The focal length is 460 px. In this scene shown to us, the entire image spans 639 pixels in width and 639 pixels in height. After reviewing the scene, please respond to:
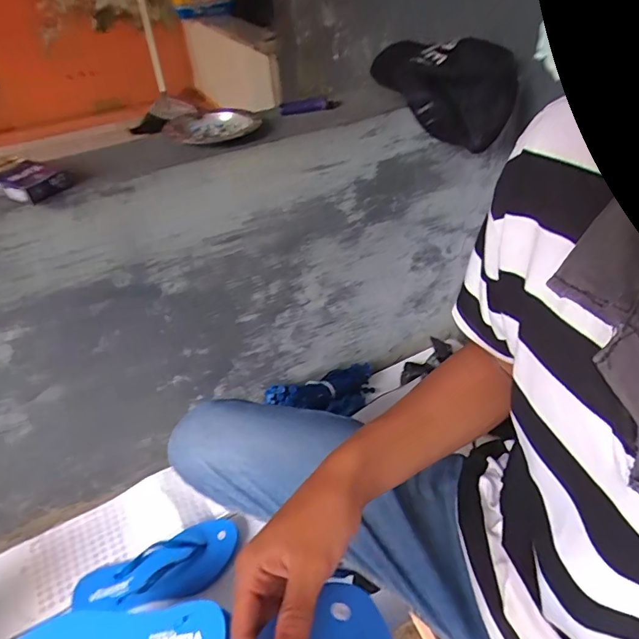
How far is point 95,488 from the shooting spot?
2.423 ft

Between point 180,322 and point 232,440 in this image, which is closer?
point 232,440

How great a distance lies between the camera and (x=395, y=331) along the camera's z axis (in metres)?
0.89

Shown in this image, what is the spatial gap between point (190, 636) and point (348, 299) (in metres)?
0.51

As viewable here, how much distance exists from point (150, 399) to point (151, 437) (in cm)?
8.1

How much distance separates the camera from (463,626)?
0.41 m

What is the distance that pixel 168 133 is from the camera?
0.54 metres

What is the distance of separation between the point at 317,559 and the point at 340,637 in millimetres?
52

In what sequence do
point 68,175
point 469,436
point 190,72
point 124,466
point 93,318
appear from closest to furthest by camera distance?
point 469,436 < point 68,175 < point 93,318 < point 124,466 < point 190,72

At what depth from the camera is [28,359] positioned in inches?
22.15

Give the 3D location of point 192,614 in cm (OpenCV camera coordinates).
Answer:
(-13.9, 32.3, 49.6)

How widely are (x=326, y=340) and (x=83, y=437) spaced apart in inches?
16.22

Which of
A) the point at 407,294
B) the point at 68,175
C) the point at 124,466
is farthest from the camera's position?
the point at 407,294

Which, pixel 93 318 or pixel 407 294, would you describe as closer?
pixel 93 318

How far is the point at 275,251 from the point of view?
2.149 ft

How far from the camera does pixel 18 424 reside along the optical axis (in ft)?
1.99

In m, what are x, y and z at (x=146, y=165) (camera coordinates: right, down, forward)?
(-0.194, -0.173, 0.514)

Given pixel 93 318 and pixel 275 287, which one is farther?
pixel 275 287

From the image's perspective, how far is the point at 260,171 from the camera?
570mm

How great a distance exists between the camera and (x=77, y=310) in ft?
1.82

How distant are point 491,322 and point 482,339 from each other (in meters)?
0.04

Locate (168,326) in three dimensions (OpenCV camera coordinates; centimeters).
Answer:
(-21.3, 1.0, 64.1)

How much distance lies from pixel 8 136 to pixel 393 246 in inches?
68.83
